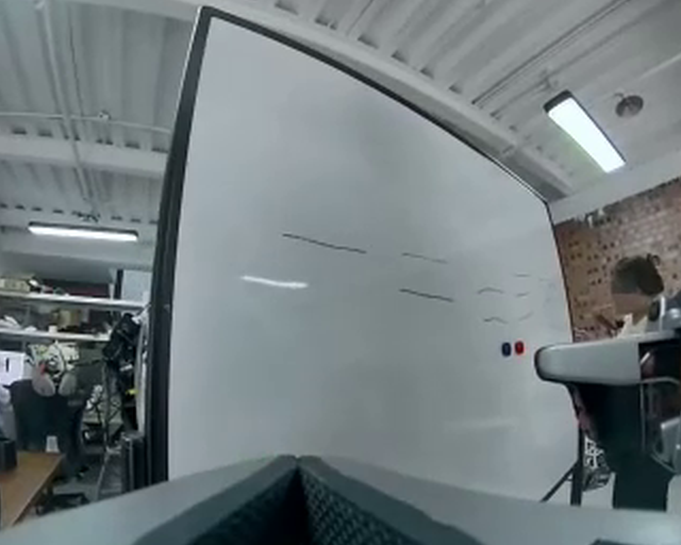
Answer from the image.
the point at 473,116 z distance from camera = 93.4 in.
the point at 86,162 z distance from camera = 86.7 in.
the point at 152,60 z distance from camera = 66.6 in.
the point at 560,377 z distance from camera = 8.0 in.
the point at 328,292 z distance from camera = 15.8 in.
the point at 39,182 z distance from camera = 101.3 in.
